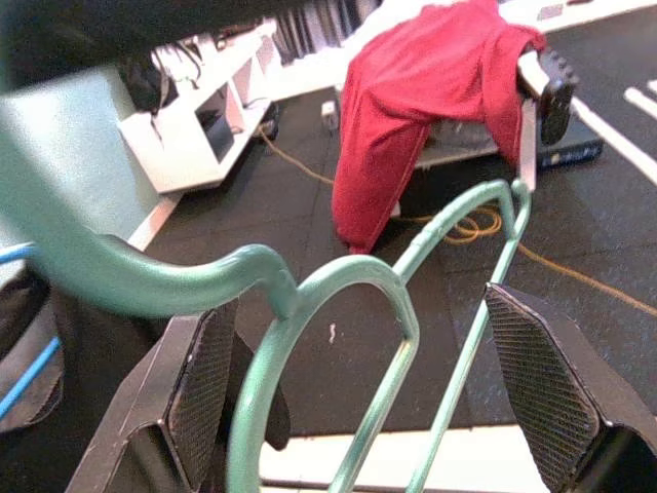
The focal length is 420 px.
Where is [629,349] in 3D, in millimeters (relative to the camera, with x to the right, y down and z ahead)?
(625, 237, 859)

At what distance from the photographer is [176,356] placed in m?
0.075

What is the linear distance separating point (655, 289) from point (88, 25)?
119.6 cm

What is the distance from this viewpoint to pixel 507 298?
10.0 cm

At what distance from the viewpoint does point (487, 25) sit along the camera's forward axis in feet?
3.920

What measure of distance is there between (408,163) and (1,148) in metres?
1.120

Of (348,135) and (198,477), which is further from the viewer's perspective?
(348,135)

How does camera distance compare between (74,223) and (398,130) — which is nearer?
(74,223)

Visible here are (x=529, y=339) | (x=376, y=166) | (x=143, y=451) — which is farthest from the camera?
(x=376, y=166)

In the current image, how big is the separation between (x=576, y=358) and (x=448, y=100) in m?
1.095

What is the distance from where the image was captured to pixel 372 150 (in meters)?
1.135

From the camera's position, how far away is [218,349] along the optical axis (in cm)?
8.4

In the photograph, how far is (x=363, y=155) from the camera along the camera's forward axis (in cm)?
115.6

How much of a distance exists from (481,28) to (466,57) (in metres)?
0.158

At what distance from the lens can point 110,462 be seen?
6.1cm

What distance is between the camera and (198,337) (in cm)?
7.8

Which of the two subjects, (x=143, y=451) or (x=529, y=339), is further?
(x=529, y=339)

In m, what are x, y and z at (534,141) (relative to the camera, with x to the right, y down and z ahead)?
(0.584, -0.271, 1.182)

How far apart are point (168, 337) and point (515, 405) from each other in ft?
0.245

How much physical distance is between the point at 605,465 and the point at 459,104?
3.623 ft

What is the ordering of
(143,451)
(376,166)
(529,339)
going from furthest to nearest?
(376,166) → (529,339) → (143,451)

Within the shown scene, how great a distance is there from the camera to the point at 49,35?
0.087 meters

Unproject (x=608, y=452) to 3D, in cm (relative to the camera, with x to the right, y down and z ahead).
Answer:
(4.4, 3.5, 6.6)
